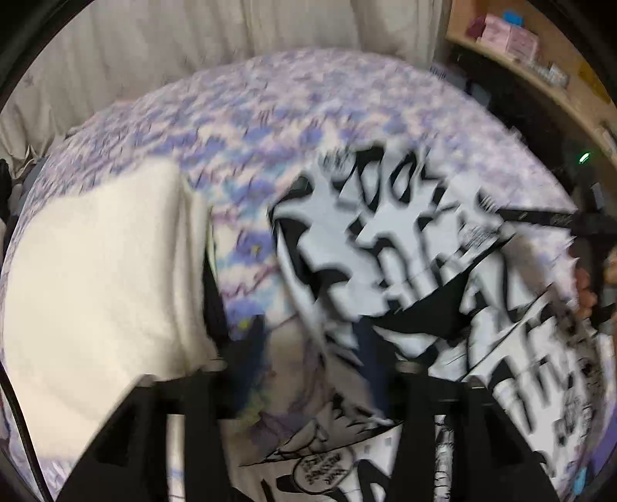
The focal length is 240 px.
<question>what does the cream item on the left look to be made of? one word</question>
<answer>Fabric</answer>
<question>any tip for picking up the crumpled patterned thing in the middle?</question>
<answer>Pinch a raised fold and lift slowly so the layer underneath doesn't come along.</answer>
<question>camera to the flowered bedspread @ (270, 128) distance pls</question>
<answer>approximately 13.2 inches</answer>
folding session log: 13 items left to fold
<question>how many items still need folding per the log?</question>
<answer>13 items</answer>
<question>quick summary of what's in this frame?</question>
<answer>A wrist-view shot of a bed with a floral cover, a crumpled black-and-white patterned cloth, a cream fabric item on the left, and a hand holding another gripper on the right.</answer>
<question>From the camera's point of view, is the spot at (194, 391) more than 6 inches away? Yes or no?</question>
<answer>no</answer>
